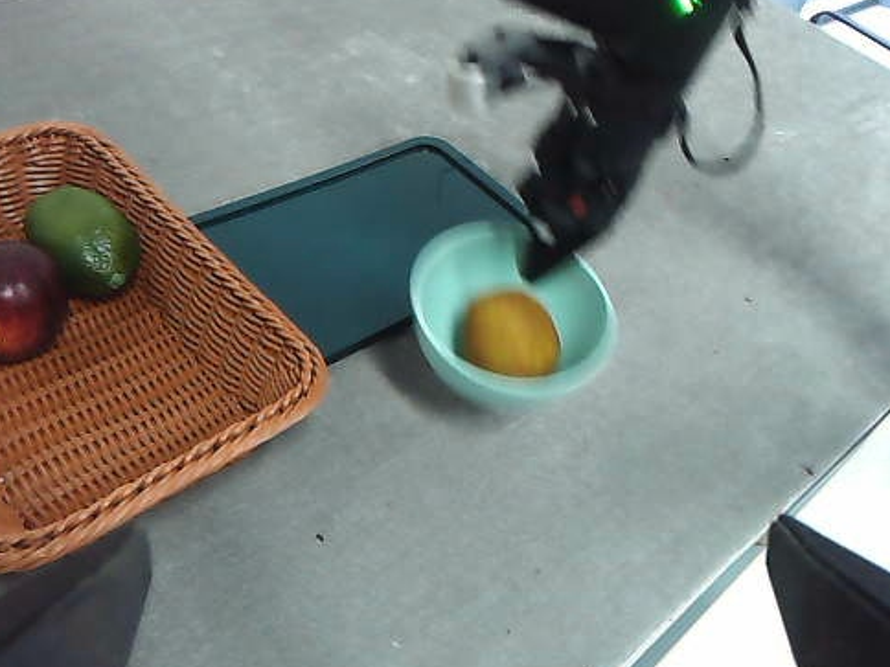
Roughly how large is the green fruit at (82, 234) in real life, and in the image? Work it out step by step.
True span: about 7.2 cm
Opposite edges: (49, 193), (124, 285)
Span in the image = sqrt((124 - 49)^2 + (285 - 193)^2) = 119 px
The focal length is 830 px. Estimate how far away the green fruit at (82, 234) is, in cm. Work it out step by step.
Distance = focal length * true span / span in the image = 830 * 7.2 / 119 = 50.2 cm
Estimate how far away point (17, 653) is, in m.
0.09
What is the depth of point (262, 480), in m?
0.47
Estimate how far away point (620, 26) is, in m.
0.40
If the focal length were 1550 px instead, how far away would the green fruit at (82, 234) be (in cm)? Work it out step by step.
Distance = focal length * true span / span in the image = 1550 * 7.2 / 119 = 93.8 cm
